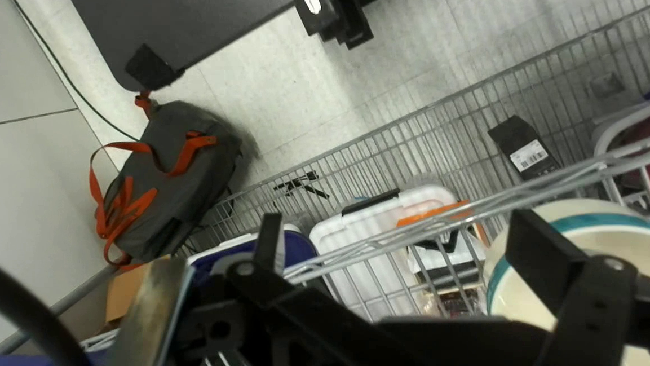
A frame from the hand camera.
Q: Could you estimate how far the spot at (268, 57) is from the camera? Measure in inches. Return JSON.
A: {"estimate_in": 41.6}
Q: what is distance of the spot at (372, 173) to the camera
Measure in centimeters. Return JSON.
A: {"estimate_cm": 105.5}
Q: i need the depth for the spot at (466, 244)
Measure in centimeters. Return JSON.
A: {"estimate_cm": 67.6}
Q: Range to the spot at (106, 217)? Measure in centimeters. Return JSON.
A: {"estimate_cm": 103.2}
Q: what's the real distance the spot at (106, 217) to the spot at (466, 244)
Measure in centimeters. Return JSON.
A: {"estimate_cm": 85.5}
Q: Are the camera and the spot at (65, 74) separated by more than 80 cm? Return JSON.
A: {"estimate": true}
